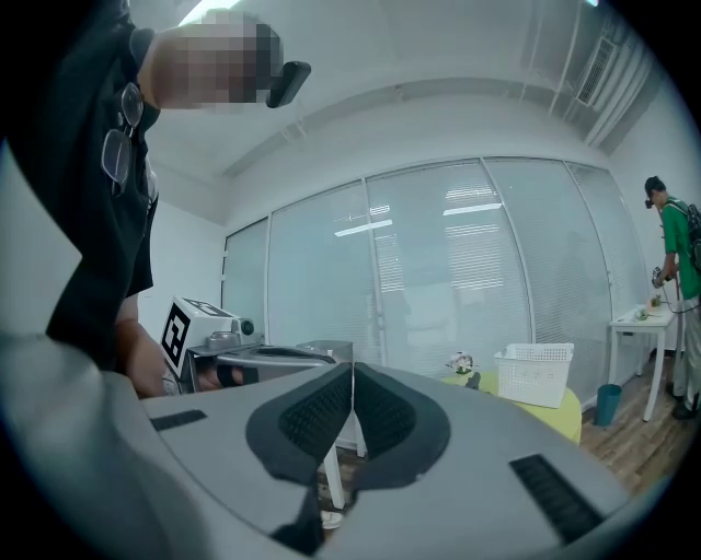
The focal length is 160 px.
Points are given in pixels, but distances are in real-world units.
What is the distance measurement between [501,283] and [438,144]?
1329mm

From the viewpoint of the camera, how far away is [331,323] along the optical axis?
1280 millimetres

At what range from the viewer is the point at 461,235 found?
1058 mm

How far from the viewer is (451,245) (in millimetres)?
1074

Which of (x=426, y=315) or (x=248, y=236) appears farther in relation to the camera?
(x=248, y=236)

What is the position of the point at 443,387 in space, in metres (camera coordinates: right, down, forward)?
(0.052, 0.062, 0.078)

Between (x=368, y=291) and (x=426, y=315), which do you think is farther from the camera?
(x=368, y=291)

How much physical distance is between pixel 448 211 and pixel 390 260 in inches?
23.58

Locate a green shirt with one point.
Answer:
(685,273)

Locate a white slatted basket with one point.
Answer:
[536, 373]

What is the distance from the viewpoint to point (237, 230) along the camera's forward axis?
1952mm

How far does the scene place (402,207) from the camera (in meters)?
1.241

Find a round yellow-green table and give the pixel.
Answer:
[576,421]

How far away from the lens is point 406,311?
1.113m

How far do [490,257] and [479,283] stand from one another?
8.34 inches

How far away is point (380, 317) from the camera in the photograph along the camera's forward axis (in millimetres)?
1153

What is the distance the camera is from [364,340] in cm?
116.8

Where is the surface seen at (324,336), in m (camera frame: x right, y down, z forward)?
(-0.215, 0.462, 1.281)

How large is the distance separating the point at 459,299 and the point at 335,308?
90.6cm

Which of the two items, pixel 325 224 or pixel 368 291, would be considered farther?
pixel 325 224
